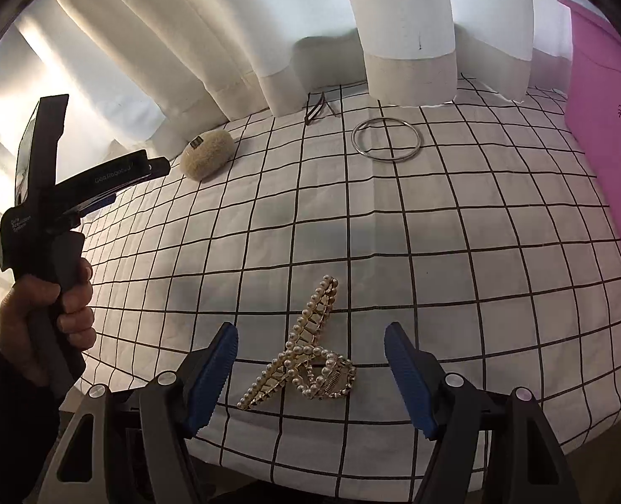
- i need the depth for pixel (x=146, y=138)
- 32.7 cm
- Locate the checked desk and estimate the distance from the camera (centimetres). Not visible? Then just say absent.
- (x=478, y=241), 16.8 cm
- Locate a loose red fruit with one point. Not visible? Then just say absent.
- absent
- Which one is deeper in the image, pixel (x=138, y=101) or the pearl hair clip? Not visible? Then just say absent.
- pixel (x=138, y=101)
